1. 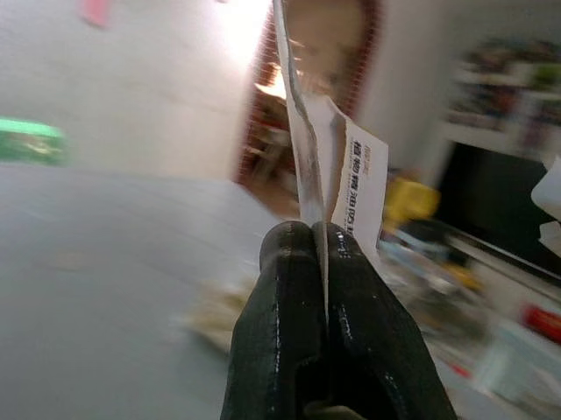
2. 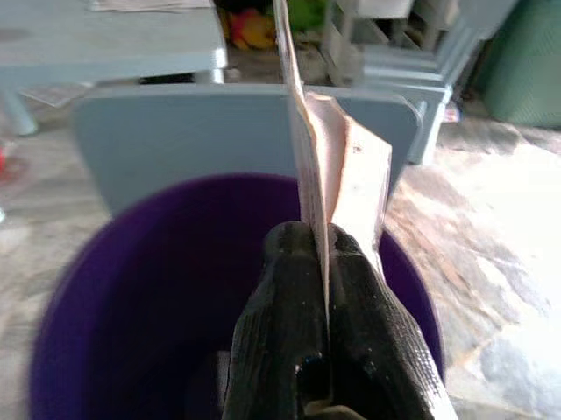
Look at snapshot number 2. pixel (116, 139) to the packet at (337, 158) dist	30.2 centimeters
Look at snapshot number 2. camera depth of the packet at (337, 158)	13.6 centimeters
